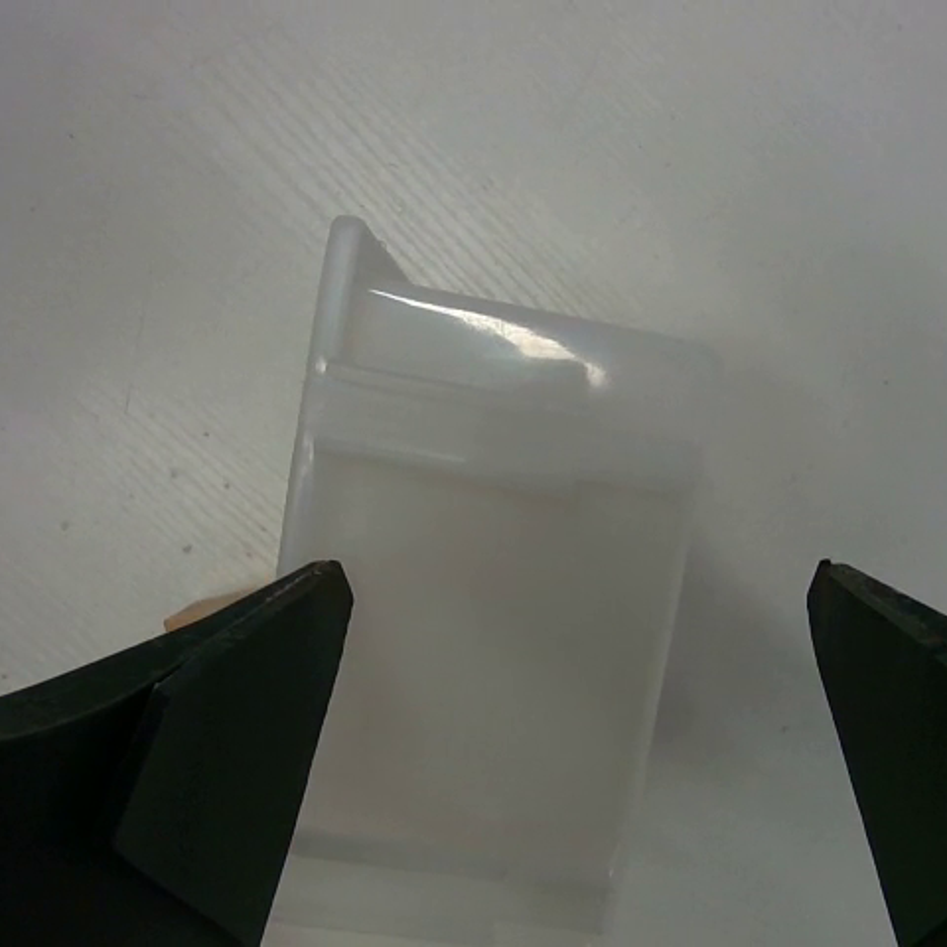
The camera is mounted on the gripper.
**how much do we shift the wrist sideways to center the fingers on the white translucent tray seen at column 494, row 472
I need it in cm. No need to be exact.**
left: 3

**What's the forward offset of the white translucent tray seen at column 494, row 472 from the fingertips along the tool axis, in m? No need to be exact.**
0.09

